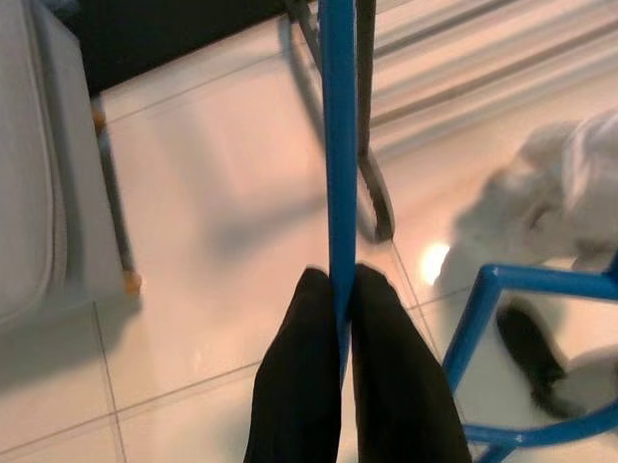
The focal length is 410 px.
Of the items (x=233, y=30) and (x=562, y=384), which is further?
(x=233, y=30)

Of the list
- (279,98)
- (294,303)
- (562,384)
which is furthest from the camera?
(279,98)

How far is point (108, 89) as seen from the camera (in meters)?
0.837

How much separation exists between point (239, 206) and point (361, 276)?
2.112 feet

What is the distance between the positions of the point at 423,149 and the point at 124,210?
0.551 metres

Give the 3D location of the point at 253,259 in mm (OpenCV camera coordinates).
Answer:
(-93, 47, 688)

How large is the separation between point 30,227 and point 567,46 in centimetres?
82.0

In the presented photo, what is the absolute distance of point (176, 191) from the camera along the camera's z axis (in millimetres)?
754

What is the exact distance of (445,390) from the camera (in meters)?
0.068

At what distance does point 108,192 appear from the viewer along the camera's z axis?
0.780 meters

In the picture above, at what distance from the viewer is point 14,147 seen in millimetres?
427

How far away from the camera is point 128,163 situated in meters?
0.790

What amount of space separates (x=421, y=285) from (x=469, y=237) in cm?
10.7

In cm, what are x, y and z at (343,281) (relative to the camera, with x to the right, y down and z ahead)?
(0.7, 1.1, 8.9)

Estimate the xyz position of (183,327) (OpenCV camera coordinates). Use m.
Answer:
(-0.209, 0.160, 0.682)

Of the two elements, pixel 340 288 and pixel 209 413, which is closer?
pixel 340 288

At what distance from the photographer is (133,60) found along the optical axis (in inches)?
32.97

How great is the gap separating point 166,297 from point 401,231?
0.409 m

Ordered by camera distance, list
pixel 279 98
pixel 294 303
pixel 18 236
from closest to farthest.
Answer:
pixel 294 303
pixel 18 236
pixel 279 98

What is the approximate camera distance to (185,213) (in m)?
0.737

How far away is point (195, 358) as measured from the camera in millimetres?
666

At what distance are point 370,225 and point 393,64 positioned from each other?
29.9cm

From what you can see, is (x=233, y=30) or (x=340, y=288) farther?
(x=233, y=30)
